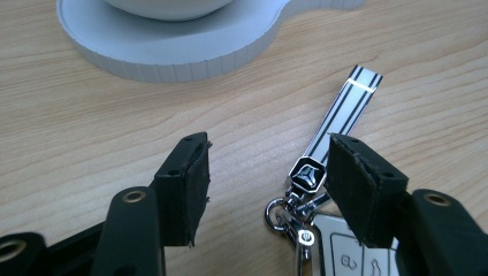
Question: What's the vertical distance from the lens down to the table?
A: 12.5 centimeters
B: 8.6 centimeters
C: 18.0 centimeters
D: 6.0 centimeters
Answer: A: 12.5 centimeters

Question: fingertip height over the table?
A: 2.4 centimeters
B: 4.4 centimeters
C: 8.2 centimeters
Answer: A: 2.4 centimeters

